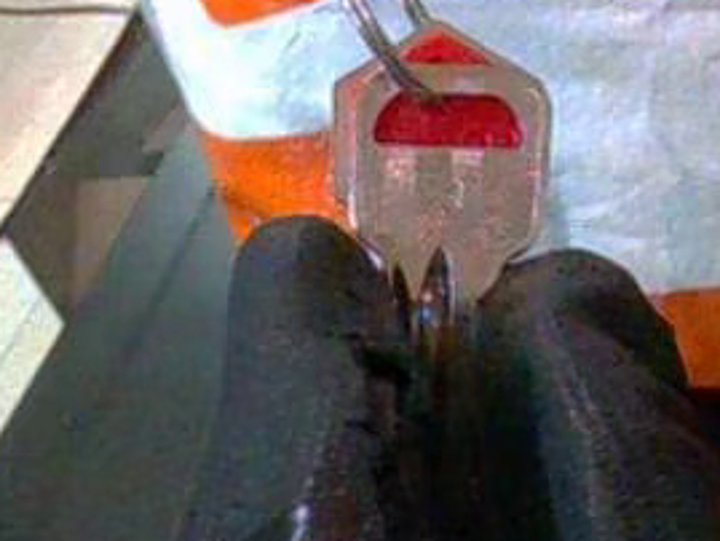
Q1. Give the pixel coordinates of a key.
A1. (x=437, y=137)

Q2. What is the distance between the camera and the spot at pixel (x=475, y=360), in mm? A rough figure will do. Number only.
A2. 89

